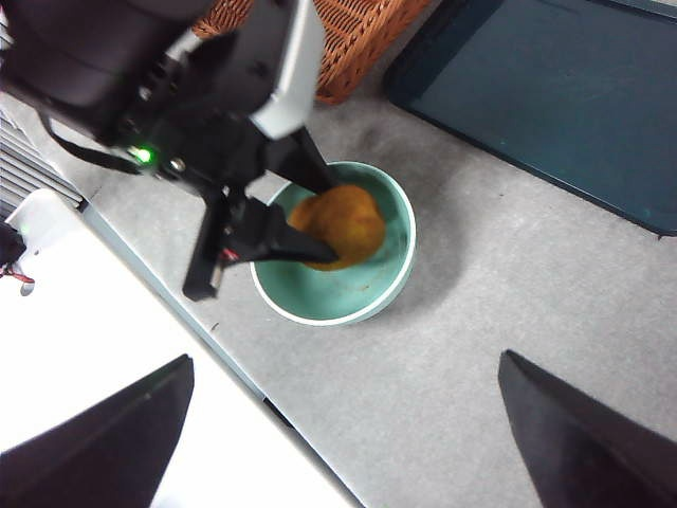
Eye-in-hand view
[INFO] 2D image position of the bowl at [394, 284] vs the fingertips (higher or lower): higher
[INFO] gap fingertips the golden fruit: 184 mm
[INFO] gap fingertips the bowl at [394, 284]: 170 mm
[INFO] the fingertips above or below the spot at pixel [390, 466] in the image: above
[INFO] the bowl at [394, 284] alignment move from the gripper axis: right 28 mm, then down 51 mm
